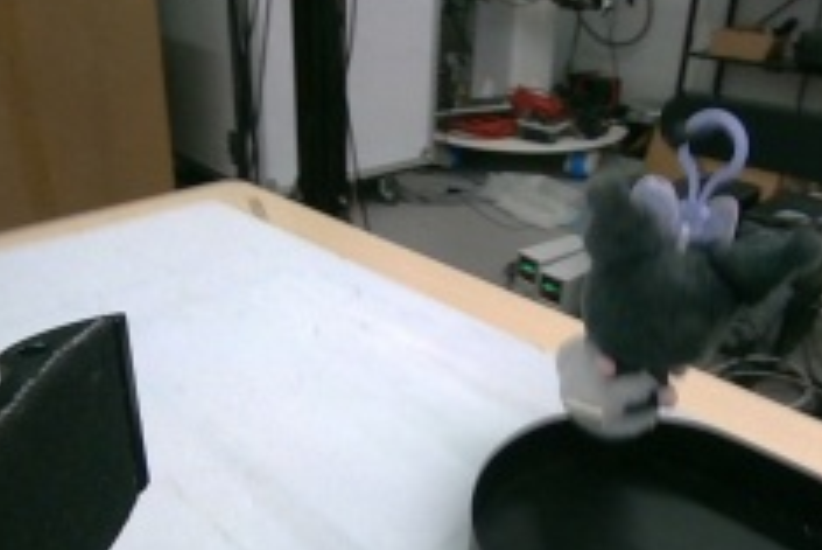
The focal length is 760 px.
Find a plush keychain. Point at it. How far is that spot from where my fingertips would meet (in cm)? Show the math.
Where the fingertips would meet: pixel (479, 355), depth ≈ 11.2 cm
Plush keychain: pixel (680, 267), depth ≈ 30.9 cm
Ahead = object depth − fingertip depth = 30.9 − 11.2 = 19.7 cm
Right of the fingertips ≈ 9.7 cm
Down from the fingertips ≈ -2.4 cm
Distance = √(ahead² + right² + down²) = √(19.7² + 9.7² + (-2.4)²) = 22.1 cm
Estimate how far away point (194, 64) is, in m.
2.41
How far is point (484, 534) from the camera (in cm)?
34.1
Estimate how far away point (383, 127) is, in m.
2.70
